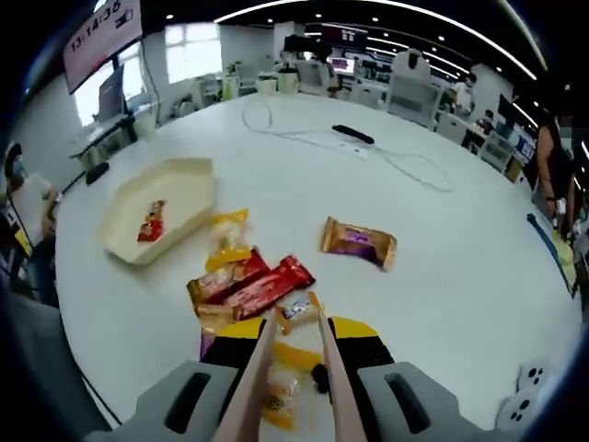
Are the camera and the red snack at <151, 222> separated by more than 320mm? Answer: No.
From the gold-and-purple bar at <359, 244>, how far is the table at <460, 248>, in mm? Answer: 178
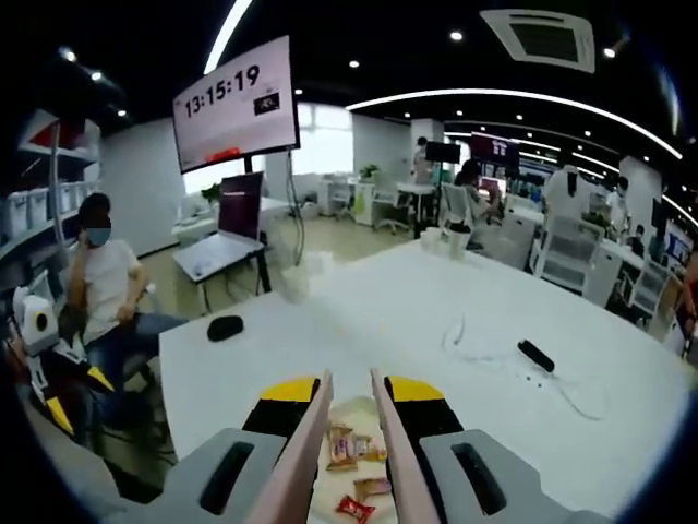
Are the camera and the surface at <159, 268> separated by more than 2000mm? Answer: Yes.
From the surface at <372, 417>, how far is the tray at <350, 420>, in mm? Answer: 35
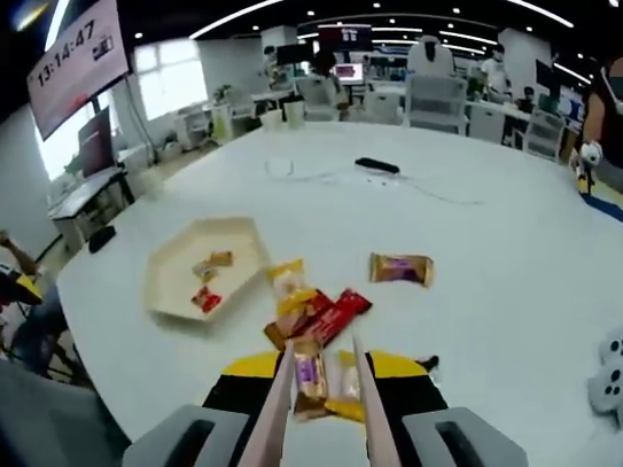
Are the camera and the black remote at <376, 165> separated by more than 400mm? Answer: Yes.
From the black remote at <376, 165>, how far is the cream hexagonal tray at <178, 257>, in mm? Answer: 463
